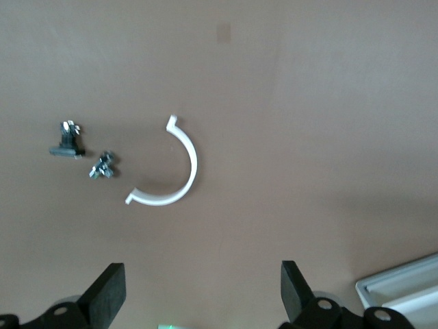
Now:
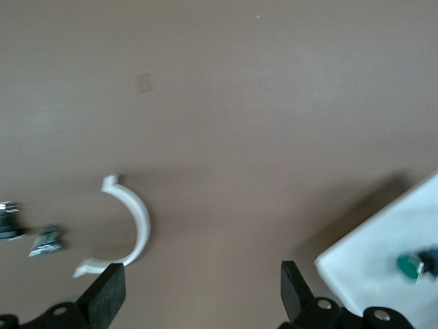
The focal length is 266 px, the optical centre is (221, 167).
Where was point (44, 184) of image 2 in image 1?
[108, 112]
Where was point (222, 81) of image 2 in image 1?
[299, 46]
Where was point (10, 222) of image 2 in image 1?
[72, 141]
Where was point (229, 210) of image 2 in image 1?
[274, 171]
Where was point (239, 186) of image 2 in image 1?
[289, 151]
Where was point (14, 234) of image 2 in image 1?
[74, 153]
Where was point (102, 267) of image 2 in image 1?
[148, 199]
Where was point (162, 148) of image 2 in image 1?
[226, 100]
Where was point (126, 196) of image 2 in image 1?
[183, 139]
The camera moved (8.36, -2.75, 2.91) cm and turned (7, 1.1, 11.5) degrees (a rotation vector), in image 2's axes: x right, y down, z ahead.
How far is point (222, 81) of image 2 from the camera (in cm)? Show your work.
Same point in image 1: (299, 46)
Lens distortion: small
Corrected for the turn = (299, 46) rotated by (-7, -1.1, -11.5) degrees = (269, 72)
Parallax in x = 269 - 222 = 47 px
Pixels from centre = 269 - 221 = 48 px
Depth = (focal length × move right - pixels from centre × move ahead) / parallax = (266 × 8.36 - 48 × 2.91) / 47 = (2223.76 - 139.68) / 47 = 2084.08 / 47 = 44.3 cm
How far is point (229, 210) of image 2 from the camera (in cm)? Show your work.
Same point in image 1: (274, 171)
Lens distortion: small
Corrected for the turn = (274, 171) rotated by (-7, -1.1, -11.5) degrees = (272, 193)
Parallax in x = 272 - 229 = 43 px
Pixels from centre = 272 - 221 = 51 px
Depth = (focal length × move right - pixels from centre × move ahead) / parallax = (266 × 8.36 - 51 × 2.91) / 43 = (2223.76 - 148.41) / 43 = 2075.35 / 43 = 48.3 cm
